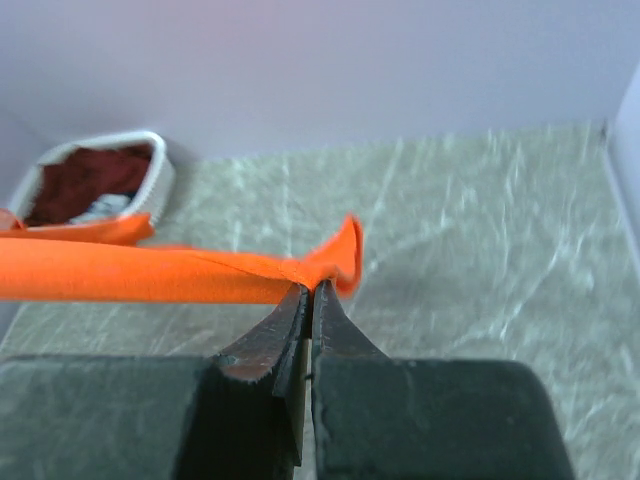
Going by depth from the camera, is pixel x=230, y=187 the nearer one relative to pixel x=606, y=162?
Answer:
Nope
Pixel x=293, y=59 is how far from the camera?
Answer:
650mm from the camera.
How much distance separates the camera from pixel x=135, y=89?
Answer:
Its depth is about 750mm.
Distance of pixel x=181, y=141 from the lens?
Answer:
The camera is 860mm from pixel x=181, y=141.
Let me check the distance from pixel x=606, y=162 to pixel x=230, y=187.
Answer:
About 689mm, straight-line.
Tell me the distance from the viewpoint to pixel x=151, y=190.
Answer:
I'd say 772mm.
the depth at pixel x=197, y=134?
Answer:
834mm from the camera.
What's the spatial distance between pixel x=151, y=190 and pixel x=293, y=59?
Answer:
My estimate is 376mm.
